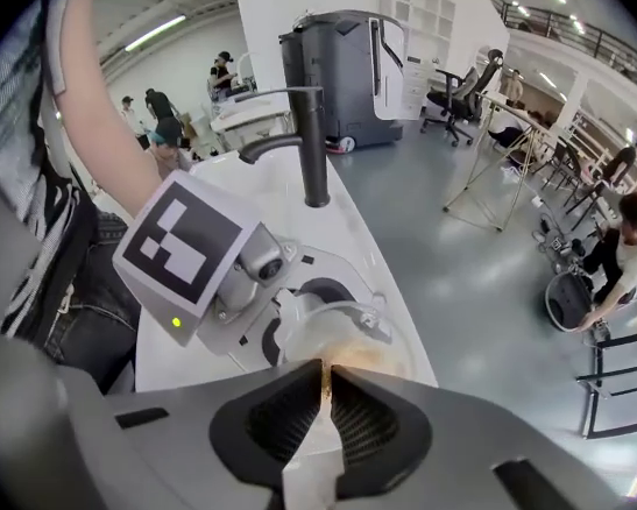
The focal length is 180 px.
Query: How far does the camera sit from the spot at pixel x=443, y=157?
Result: approx. 1305mm
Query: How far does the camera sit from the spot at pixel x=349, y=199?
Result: approx. 300mm
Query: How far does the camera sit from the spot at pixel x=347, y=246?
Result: approx. 251mm
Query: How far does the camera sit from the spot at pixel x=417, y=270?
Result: approx. 759mm
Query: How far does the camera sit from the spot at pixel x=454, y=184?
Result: approx. 1083mm
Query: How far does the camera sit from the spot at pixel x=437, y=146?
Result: approx. 1436mm
